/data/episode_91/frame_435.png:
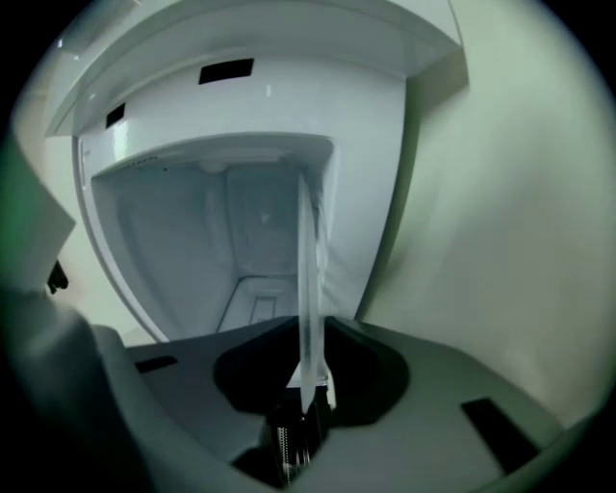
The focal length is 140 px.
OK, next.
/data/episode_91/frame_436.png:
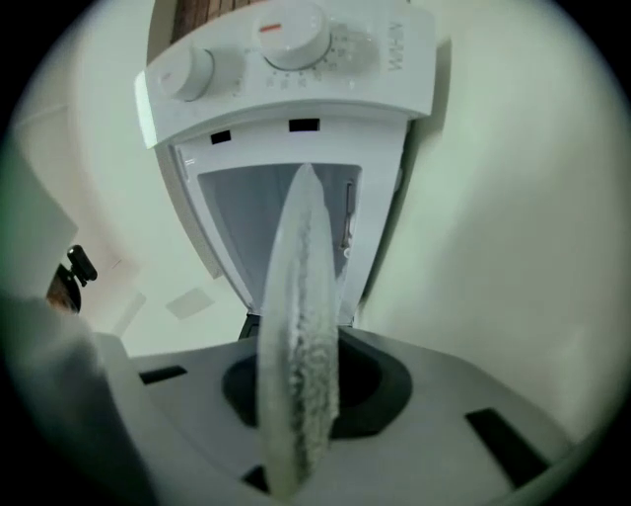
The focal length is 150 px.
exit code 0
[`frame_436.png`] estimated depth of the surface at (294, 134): 10.1 centimeters
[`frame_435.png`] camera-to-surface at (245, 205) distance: 26.9 centimeters
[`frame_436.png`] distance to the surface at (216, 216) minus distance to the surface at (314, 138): 7.1 centimeters
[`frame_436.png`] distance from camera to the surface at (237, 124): 9.1 centimeters
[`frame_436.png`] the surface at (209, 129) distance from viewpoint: 9.3 centimeters
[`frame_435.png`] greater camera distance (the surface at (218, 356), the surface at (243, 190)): the surface at (243, 190)
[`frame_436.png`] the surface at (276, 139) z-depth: 10.4 centimeters
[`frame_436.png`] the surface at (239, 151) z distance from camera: 11.1 centimeters
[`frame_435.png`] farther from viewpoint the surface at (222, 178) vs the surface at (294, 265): the surface at (294, 265)
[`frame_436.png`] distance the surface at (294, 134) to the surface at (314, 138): 1.6 centimeters
